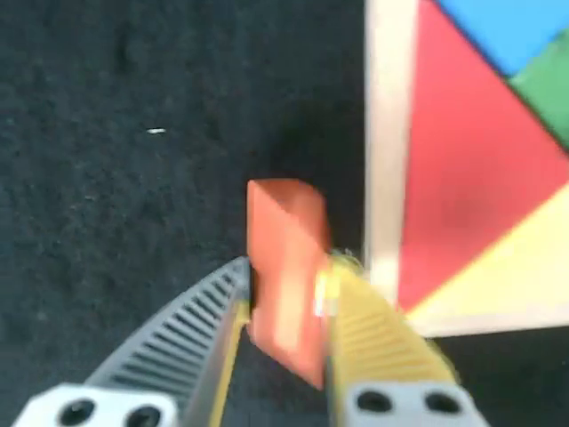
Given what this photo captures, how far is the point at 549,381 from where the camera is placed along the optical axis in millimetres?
159

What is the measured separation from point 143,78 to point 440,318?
0.122m

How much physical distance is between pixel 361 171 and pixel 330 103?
0.022m

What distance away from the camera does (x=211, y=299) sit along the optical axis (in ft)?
0.345

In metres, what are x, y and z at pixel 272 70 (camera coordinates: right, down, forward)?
(-0.001, -0.035, 0.104)

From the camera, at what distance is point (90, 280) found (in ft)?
0.441

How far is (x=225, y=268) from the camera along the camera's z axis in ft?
0.389

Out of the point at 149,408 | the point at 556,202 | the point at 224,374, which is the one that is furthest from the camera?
the point at 556,202

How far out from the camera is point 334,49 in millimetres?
102

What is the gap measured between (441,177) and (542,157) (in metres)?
0.028

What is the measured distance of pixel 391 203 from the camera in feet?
0.396

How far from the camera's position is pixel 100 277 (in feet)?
0.440

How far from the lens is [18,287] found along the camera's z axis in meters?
0.136

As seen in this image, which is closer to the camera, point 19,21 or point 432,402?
point 432,402

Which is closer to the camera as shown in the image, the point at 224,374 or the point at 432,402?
the point at 432,402

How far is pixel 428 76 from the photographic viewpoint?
0.104 meters

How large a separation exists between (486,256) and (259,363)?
8.8 centimetres

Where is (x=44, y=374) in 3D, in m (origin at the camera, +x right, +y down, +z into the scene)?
(-0.088, 0.063, 0.155)

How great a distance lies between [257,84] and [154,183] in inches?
1.64

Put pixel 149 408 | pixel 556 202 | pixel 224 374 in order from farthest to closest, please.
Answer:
pixel 556 202
pixel 224 374
pixel 149 408

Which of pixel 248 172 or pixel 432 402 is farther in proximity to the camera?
pixel 248 172

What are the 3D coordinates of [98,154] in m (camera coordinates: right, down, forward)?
(-0.050, -0.015, 0.114)

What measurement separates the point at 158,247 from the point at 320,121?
0.064 m
